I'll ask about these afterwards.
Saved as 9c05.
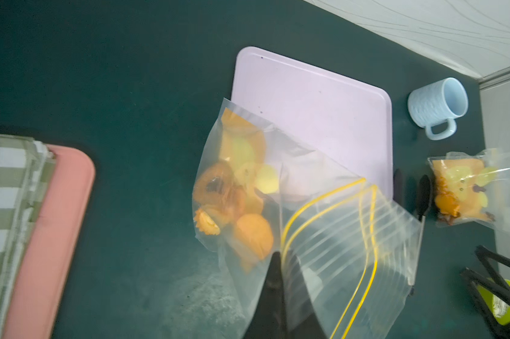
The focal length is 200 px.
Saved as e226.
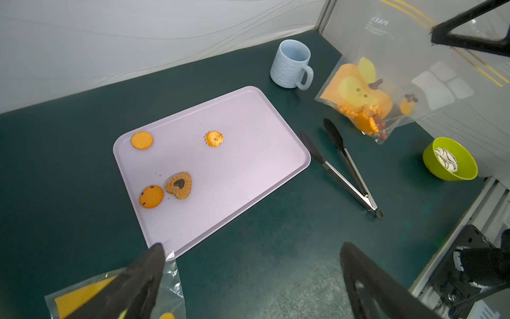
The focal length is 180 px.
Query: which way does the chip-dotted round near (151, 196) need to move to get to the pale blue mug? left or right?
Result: right
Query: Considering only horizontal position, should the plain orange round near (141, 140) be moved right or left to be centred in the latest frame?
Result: right
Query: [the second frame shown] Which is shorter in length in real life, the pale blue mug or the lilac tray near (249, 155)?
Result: the pale blue mug
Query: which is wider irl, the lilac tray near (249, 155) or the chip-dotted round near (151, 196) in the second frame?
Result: the lilac tray
